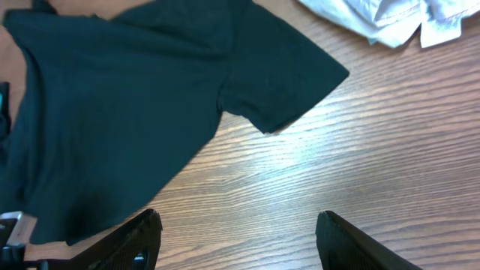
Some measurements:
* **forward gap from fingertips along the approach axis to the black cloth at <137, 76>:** 35.8 cm.
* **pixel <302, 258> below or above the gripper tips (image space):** Below.
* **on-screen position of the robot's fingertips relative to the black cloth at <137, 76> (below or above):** Below.
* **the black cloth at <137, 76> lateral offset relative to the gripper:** 17.9 cm to the left.
